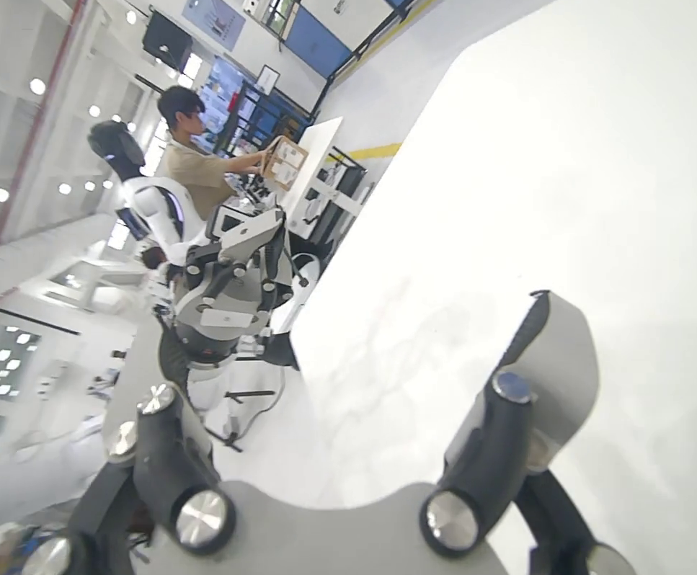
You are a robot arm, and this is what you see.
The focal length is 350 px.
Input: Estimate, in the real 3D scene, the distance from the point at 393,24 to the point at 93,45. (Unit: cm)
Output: 440 centimetres
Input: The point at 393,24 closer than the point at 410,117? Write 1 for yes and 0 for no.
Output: 0
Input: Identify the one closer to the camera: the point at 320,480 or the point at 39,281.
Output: The point at 320,480
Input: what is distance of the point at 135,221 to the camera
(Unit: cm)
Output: 162 centimetres
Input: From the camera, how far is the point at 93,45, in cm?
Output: 464 centimetres
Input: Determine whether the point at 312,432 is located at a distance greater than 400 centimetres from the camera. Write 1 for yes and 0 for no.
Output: 0
